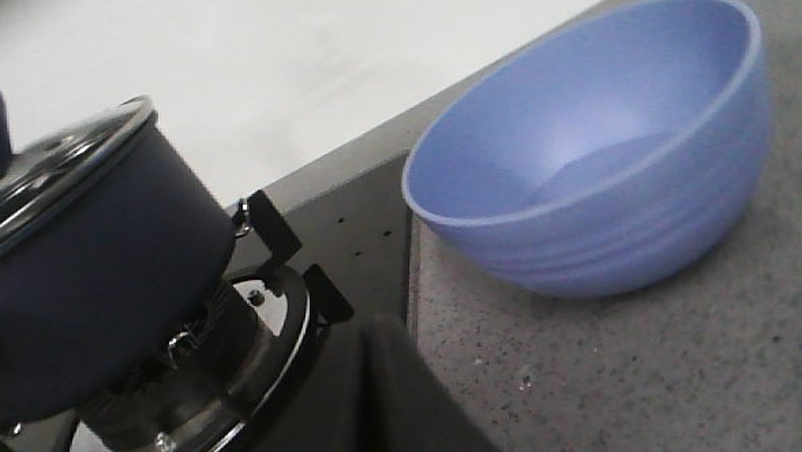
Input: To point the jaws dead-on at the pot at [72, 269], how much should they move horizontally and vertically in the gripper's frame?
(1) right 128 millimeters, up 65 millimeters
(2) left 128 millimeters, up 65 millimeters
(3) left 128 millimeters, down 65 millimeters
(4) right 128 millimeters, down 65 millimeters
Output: 3
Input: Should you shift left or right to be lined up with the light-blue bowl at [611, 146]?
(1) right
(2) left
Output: 1
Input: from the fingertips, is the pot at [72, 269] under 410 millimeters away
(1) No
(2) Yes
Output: 2
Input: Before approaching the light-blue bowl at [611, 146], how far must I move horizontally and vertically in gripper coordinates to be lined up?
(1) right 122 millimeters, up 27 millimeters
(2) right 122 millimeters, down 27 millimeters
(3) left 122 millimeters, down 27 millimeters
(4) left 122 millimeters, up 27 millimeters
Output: 2
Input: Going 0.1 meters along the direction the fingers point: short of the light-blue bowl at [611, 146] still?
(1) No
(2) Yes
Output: 2
